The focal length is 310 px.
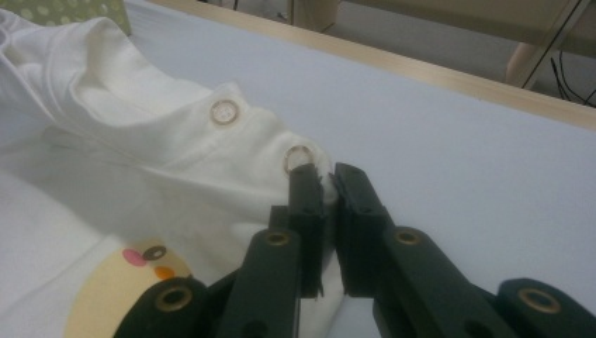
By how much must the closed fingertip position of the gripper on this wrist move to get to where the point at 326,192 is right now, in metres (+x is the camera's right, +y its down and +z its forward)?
(0.000, 0.001, -0.017)

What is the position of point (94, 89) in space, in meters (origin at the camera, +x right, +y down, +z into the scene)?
(-0.104, -0.041, 0.155)

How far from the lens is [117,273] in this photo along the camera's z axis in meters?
0.170

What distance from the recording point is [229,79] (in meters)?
0.320

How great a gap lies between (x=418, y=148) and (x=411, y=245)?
207 millimetres

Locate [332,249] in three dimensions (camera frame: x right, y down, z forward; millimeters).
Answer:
(10, 24, 90)

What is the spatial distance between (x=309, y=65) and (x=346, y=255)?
30.2cm

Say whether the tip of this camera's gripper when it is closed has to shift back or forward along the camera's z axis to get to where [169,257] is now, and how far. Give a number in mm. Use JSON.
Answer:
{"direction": "forward", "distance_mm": 66}

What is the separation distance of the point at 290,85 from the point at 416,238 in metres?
0.270

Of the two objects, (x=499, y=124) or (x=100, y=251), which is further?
(x=499, y=124)

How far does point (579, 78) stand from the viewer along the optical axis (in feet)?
5.639

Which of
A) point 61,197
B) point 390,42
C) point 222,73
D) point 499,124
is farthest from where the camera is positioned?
point 390,42

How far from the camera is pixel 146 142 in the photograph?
139mm

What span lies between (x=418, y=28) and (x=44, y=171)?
2465 millimetres

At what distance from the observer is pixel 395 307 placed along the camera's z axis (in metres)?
0.066

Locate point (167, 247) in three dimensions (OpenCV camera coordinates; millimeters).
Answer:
(-78, 47, 183)

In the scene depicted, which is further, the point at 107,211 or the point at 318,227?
the point at 107,211

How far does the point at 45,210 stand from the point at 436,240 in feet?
0.836

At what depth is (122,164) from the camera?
22.9 centimetres

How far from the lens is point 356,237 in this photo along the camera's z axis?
78 mm

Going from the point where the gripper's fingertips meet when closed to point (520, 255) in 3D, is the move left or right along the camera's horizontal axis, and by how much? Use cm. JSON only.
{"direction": "right", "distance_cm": 13.1}

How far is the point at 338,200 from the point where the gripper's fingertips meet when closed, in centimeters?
2.2

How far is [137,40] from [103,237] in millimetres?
287

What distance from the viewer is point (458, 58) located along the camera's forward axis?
1918mm

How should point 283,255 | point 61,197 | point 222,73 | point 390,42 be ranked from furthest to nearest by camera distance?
point 390,42
point 222,73
point 61,197
point 283,255

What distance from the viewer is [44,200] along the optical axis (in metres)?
0.204

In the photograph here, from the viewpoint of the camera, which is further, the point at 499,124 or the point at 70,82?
the point at 499,124
